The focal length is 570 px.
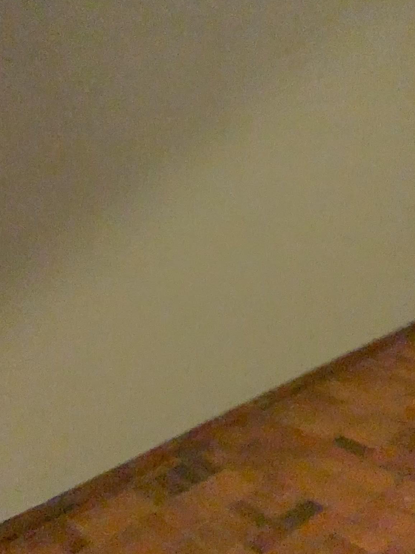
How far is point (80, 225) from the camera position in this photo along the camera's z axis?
7.86 ft

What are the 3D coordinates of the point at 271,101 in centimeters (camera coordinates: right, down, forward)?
(35, -94, 303)

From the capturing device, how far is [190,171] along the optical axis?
273cm

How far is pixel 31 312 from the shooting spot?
231cm

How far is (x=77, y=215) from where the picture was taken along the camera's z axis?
2379 mm

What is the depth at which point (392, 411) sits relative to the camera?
3193 millimetres

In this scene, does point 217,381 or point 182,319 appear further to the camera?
point 217,381

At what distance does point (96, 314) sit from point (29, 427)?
21.1 inches

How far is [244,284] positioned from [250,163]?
653 millimetres

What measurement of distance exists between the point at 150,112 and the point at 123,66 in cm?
23

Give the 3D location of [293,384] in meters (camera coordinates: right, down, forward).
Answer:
(0.52, 0.66, 3.54)

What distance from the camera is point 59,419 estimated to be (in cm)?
247

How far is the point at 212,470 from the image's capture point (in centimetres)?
275

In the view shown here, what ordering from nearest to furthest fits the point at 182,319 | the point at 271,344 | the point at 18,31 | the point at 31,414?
the point at 18,31 → the point at 31,414 → the point at 182,319 → the point at 271,344

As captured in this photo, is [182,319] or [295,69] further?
[295,69]

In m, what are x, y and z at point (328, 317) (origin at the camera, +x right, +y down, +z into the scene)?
(0.78, 0.26, 3.71)

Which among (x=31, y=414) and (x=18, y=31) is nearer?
(x=18, y=31)

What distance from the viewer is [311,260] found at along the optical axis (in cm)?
347

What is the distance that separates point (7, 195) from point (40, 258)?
0.92 feet

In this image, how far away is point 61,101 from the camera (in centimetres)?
225

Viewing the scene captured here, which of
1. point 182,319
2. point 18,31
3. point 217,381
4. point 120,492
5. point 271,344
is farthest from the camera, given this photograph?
point 271,344

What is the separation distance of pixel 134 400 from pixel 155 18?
69.3 inches

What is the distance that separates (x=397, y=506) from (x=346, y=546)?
1.11 ft
